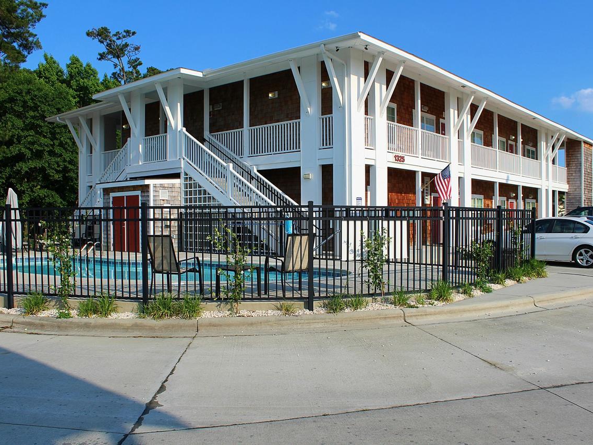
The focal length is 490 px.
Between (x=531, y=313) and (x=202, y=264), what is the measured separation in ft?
17.6

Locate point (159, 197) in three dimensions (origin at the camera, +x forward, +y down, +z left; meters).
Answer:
(17.46, -0.90, 4.93)

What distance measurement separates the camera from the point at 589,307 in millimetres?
8482

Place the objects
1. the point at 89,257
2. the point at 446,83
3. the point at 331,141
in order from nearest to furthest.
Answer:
the point at 89,257 → the point at 331,141 → the point at 446,83

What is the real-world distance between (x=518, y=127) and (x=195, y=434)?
26.9 m

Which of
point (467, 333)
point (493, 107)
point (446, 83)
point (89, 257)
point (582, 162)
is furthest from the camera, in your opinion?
point (582, 162)

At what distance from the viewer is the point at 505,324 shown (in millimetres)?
7245

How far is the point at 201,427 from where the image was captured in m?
3.89

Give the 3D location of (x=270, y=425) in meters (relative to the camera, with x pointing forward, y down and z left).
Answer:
(3.88, 1.62, 0.20)

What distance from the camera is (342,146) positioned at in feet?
49.6

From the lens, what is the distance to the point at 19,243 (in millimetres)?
13434

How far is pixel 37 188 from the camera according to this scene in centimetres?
3081

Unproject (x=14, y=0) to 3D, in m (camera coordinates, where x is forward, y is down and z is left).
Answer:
(33.82, -15.46, 19.60)

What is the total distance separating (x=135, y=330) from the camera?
685cm

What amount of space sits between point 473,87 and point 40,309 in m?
17.1

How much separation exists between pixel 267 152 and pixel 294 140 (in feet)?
4.09

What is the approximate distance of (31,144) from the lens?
29993 millimetres

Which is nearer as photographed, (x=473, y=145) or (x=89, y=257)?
(x=89, y=257)

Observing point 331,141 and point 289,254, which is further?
point 331,141

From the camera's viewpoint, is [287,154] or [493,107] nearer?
[287,154]

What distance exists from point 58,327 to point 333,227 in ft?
14.4

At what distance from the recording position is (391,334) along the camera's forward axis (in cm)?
664

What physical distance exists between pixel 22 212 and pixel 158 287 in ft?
9.08
